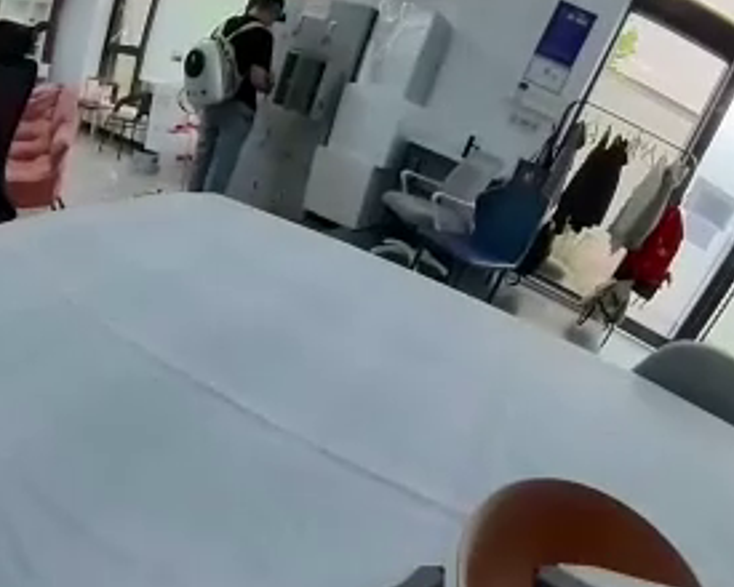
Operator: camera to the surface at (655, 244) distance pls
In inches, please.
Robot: 91.2 in
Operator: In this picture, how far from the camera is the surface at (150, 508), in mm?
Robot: 161 mm
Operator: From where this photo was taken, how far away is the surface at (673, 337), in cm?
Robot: 280.3 cm
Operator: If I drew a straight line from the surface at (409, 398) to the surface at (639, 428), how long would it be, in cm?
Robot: 23.2 cm
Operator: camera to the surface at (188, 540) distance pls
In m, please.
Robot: 0.152 m
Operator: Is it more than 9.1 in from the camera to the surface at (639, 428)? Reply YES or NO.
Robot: YES
